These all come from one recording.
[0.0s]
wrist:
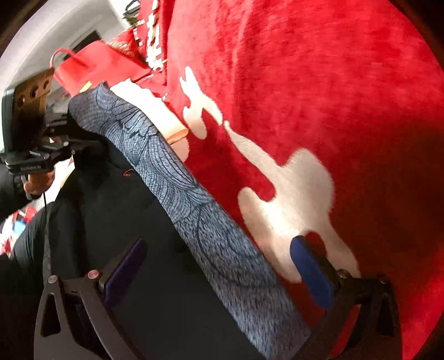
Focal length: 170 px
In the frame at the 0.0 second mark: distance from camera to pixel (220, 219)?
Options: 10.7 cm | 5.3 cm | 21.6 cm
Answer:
10.7 cm
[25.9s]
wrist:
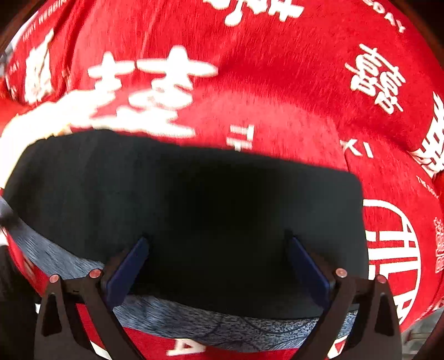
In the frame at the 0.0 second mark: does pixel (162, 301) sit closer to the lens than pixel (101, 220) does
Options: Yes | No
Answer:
Yes
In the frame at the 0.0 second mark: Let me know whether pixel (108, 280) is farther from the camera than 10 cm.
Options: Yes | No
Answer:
No
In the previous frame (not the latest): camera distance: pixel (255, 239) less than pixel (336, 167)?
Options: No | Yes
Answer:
No
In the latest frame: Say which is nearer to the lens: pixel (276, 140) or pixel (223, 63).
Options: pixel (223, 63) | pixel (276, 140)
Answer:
pixel (276, 140)
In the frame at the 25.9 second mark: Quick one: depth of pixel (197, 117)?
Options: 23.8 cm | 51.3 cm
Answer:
23.8 cm
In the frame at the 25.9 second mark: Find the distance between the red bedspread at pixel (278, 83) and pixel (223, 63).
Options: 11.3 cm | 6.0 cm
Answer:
11.3 cm
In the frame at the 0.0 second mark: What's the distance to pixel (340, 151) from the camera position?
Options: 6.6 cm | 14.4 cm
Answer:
6.6 cm
